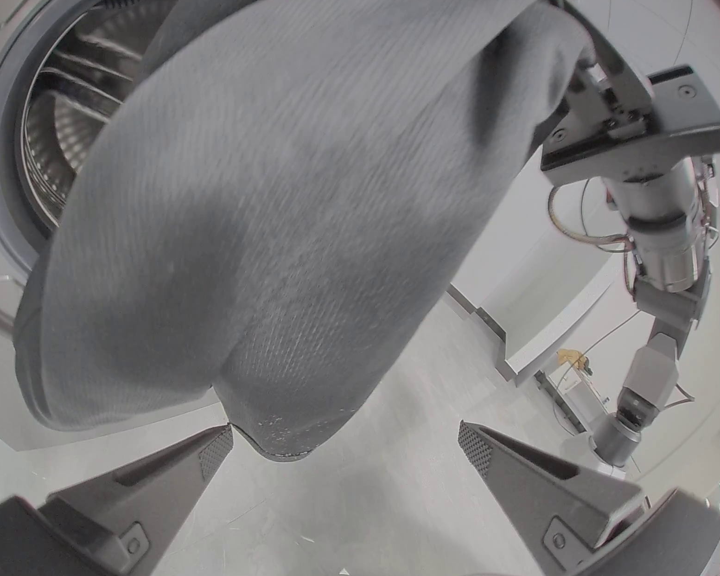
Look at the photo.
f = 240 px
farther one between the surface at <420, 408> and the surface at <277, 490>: The surface at <420, 408>.
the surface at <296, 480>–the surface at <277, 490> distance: 4.8 cm.
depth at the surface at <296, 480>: 39.6 cm.
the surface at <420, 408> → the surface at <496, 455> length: 86.0 cm.
